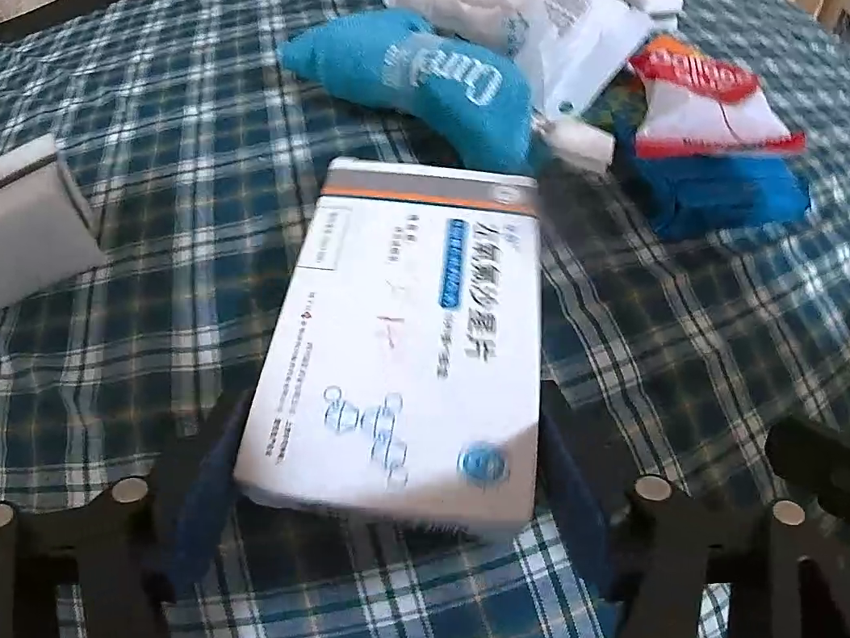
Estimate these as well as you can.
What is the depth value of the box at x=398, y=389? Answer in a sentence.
The camera is 4.1 inches from the box at x=398, y=389.
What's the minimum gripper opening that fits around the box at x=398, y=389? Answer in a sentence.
I'd estimate 2.4 inches.
